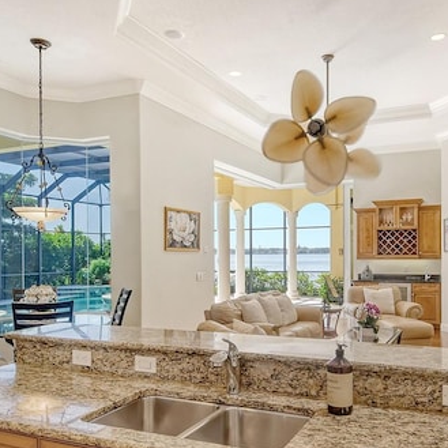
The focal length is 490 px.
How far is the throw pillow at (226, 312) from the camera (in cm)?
560.5
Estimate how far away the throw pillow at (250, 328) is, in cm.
499.6
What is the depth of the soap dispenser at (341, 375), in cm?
165.1
